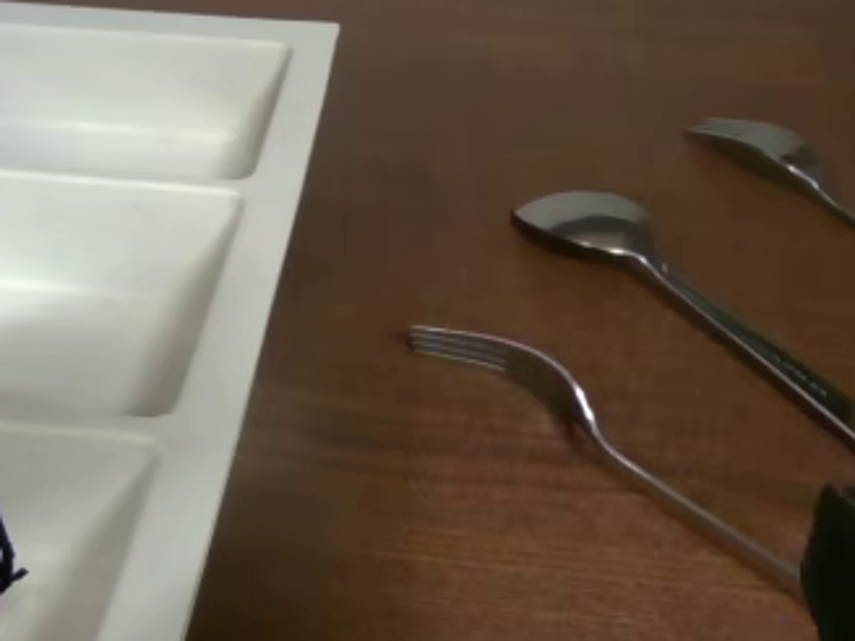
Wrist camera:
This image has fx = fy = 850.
1. Sideways adjustment for the fork @ <765, 147> (mm)? Return JSON. Positive means right.
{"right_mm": 172}
2. Right or left: which way to slide the gripper toward the spoon @ <579, 220>? Return JSON.
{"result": "right"}
3. How far to go forward till I'm level with the spoon @ <579, 220> (mm)? Return JSON.
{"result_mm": 254}
4. how far forward along the gripper's axis is the fork @ <765, 147> relative to the finger tips
Answer in mm. Return JSON.
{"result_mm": 305}
